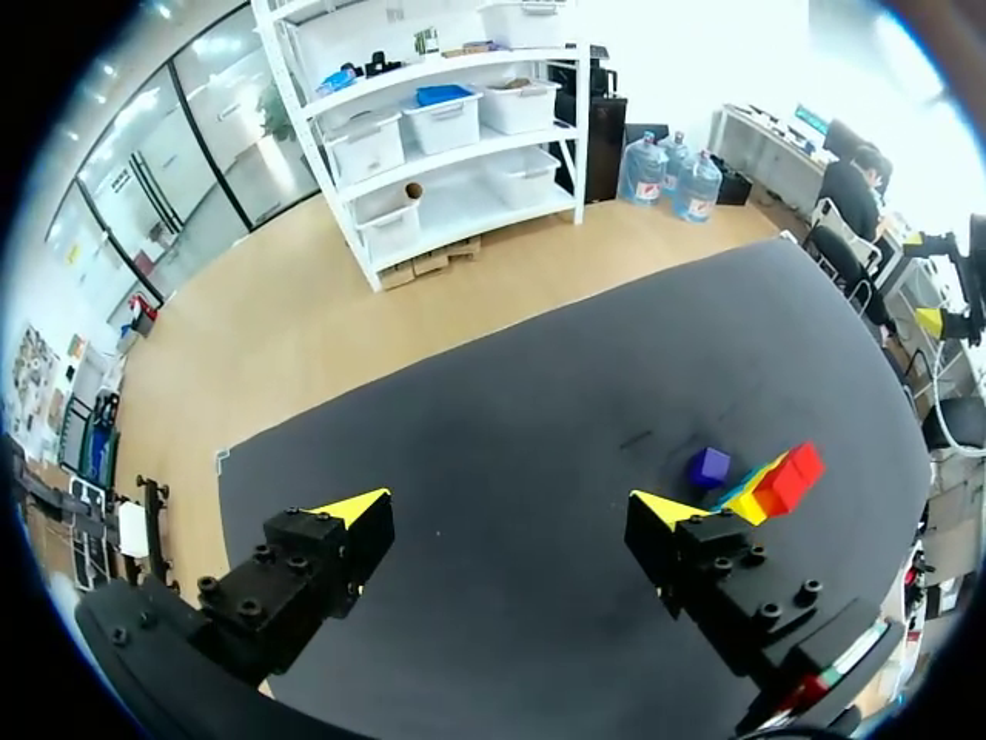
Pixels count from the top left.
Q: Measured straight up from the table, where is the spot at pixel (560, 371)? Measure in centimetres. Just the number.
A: 0.0
